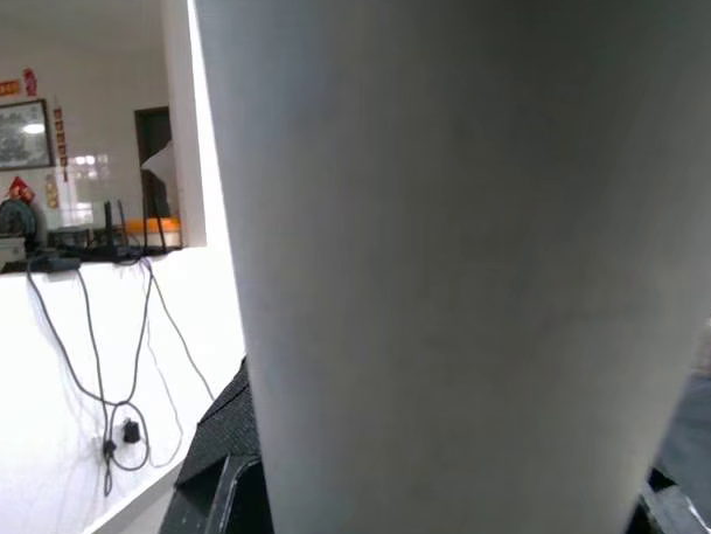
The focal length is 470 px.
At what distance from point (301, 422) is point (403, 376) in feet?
0.04

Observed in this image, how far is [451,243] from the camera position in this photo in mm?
46

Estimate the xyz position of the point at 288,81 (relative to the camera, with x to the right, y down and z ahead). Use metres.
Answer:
(-0.006, -0.018, 0.046)

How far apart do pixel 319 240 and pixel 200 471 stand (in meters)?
0.04

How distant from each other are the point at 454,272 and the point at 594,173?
1.6cm

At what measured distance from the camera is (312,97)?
4.6cm

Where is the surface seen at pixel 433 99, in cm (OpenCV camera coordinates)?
(0.7, -1.6, 4.4)

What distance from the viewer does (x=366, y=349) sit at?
4.8 centimetres

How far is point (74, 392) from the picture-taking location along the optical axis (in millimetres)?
1173

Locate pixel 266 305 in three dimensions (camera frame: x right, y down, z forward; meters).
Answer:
(-0.010, 0.004, 0.052)

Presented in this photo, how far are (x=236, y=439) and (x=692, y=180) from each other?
6.6 cm

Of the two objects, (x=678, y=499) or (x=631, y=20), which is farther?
(x=678, y=499)

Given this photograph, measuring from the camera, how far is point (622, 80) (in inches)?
1.66

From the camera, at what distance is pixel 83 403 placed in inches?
47.20

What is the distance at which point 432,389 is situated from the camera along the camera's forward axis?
0.05 m

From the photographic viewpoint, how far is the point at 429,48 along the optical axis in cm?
4.3

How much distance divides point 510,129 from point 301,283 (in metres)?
0.03

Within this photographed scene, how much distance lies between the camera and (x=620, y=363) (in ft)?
0.15
